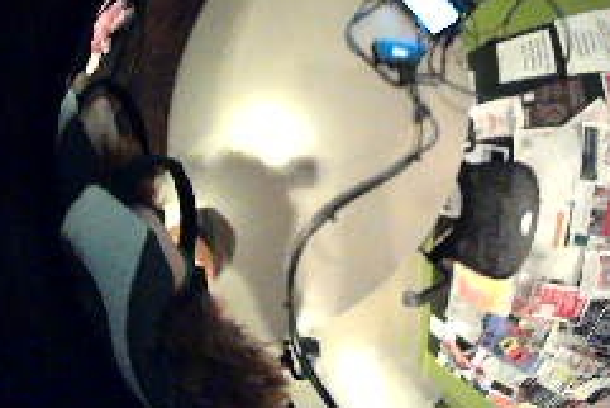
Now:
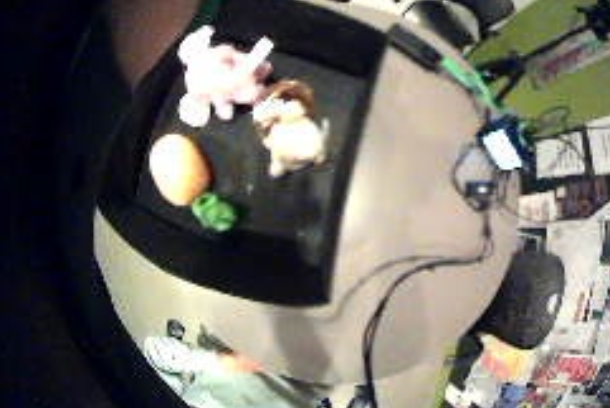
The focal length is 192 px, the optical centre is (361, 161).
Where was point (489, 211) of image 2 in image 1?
[418, 86]
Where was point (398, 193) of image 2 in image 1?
[263, 51]
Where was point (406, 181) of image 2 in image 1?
[276, 36]
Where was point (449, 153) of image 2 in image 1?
[348, 6]
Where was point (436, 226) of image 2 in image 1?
[330, 95]
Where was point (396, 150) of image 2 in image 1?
[262, 4]
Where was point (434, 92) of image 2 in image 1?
out of view
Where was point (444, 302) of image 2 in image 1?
[364, 211]
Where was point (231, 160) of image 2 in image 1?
out of view
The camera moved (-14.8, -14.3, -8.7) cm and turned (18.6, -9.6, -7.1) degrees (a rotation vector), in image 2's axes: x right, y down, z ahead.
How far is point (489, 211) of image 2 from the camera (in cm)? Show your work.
Match in image 1: (418, 86)
Lens distortion: too large to triangulate
Estimated depth ~ 42.6 cm
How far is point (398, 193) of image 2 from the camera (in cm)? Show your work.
Match in image 1: (263, 51)
Lens distortion: too large to triangulate
Estimated depth ~ 36.1 cm
